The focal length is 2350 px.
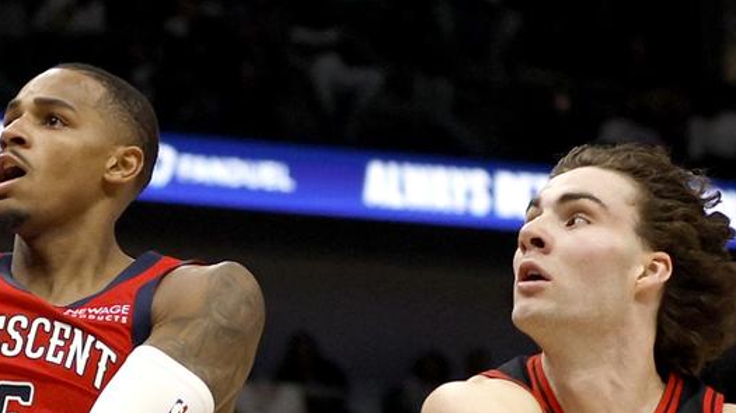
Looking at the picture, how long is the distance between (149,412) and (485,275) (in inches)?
698

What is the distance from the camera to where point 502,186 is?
19812 millimetres

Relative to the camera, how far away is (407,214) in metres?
19.6

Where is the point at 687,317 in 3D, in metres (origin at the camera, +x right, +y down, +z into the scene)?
(0.64, 0.22, 4.74)

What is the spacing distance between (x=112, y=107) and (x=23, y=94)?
0.70 ft

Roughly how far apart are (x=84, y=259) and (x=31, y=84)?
507 mm

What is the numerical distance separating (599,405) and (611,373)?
0.23ft

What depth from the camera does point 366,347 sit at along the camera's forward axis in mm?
22568

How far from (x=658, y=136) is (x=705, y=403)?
16.4 m

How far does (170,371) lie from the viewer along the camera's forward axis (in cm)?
497

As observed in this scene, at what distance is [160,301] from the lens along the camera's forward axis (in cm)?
531

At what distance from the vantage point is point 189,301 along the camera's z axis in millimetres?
5278

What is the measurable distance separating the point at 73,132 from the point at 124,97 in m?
0.19

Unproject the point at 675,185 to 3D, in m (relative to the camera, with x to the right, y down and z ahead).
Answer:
(0.61, -0.04, 4.75)

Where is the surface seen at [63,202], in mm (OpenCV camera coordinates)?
(-703, -10, 5410)

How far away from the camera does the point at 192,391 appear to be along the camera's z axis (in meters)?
5.01

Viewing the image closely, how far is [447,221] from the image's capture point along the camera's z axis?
19.7 m

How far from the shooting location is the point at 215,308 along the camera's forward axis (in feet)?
17.2
